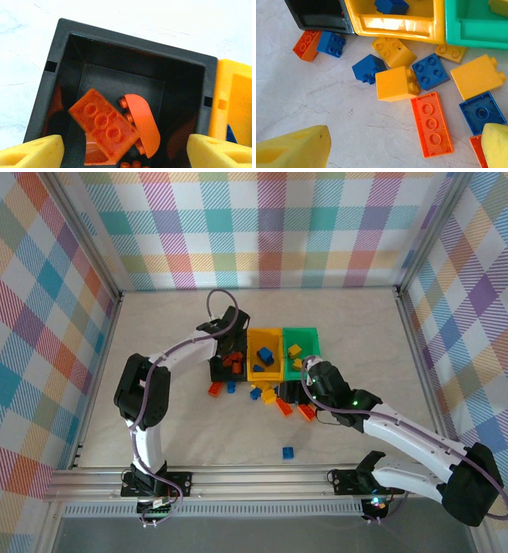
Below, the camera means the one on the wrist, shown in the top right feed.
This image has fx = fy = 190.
Q: To grasp the blue brick at column 430, row 71, what opening width is needed? Use a full sentence.
A: The real-world width of the blue brick at column 430, row 71 is close to 3.2 cm.
Q: how long the flat orange-red brick at column 432, row 124 is? Use a full sentence.
A: Judging from the image, the flat orange-red brick at column 432, row 124 is about 6.4 cm long.
Q: How wide is the flat orange-red brick at column 432, row 124, for grasping purposes? Use a full sentence.
A: Measured across, the flat orange-red brick at column 432, row 124 comes to 3.2 cm.
Q: Ranking the yellow-orange bin at column 394, row 22 and the green bin at column 503, row 34 by distance from the camera, which comes out farther? Use a full sentence.
A: In this photo, of the yellow-orange bin at column 394, row 22 and the green bin at column 503, row 34, the more distant one is the yellow-orange bin.
